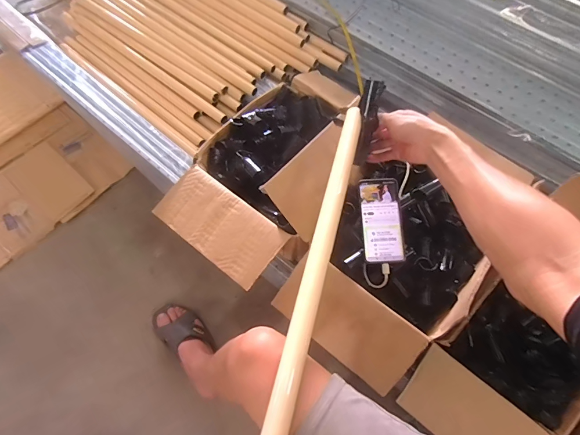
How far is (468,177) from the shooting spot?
1.437 ft

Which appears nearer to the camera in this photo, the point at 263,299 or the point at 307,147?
the point at 307,147

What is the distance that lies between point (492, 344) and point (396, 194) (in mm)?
347

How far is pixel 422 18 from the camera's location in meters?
0.977

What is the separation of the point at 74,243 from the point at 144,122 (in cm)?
36.2

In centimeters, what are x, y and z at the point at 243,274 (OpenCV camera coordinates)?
(-8.7, 10.8, 67.0)

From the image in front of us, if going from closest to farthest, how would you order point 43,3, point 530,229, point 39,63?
point 530,229 < point 39,63 < point 43,3

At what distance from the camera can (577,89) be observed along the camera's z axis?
880 millimetres

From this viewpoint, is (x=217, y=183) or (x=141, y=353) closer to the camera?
(x=217, y=183)

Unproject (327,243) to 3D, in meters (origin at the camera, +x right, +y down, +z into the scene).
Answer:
(0.049, 0.033, 0.460)

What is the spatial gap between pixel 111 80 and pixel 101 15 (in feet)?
0.687

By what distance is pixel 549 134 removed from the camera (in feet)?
2.826

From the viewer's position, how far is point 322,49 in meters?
1.060

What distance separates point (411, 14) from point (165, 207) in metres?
0.828

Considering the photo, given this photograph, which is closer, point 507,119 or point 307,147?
point 307,147

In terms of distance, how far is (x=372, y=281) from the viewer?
2.148ft

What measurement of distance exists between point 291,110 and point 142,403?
732 mm

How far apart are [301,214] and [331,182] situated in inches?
7.24

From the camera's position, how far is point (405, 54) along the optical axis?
3.148 ft

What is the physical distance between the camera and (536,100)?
0.893m

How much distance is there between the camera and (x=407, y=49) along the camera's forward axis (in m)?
0.969

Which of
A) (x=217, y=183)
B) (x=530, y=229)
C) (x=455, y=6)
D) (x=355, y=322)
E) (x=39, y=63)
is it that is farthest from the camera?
(x=39, y=63)

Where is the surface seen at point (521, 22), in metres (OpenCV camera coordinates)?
(0.552, -0.465, 0.857)
